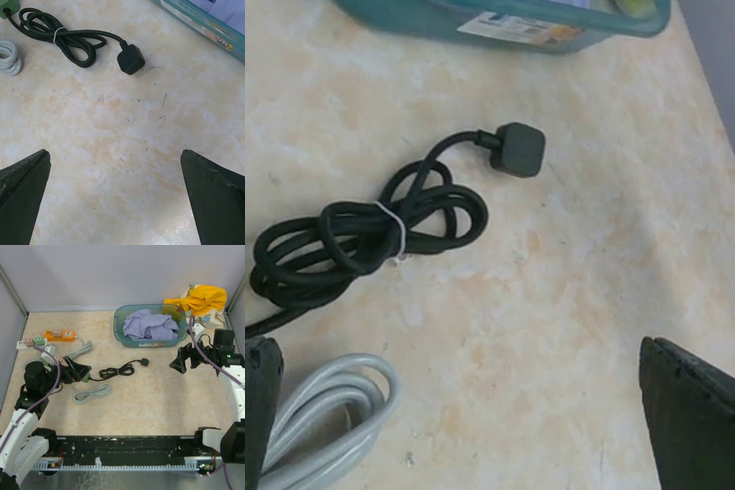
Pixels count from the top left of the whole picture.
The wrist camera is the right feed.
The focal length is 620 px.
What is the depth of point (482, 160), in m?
0.46
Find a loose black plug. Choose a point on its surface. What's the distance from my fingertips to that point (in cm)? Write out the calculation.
Where the fingertips would meet: pixel (457, 353), depth ≈ 14.9 cm
Loose black plug: pixel (517, 147), depth ≈ 43.6 cm
Forward = object depth - fingertip depth = 43.6 - 14.9 = 28.7 cm
Right of the fingertips ≈ 4.2 cm
Down from the fingertips ≈ -10.7 cm
Straight-line distance = sqrt(forward^2 + right^2 + down^2) = sqrt(28.7^2 + 4.2^2 + (-10.7)^2) = 30.9 cm
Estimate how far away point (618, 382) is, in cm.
49.2
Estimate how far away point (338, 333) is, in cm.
34.4
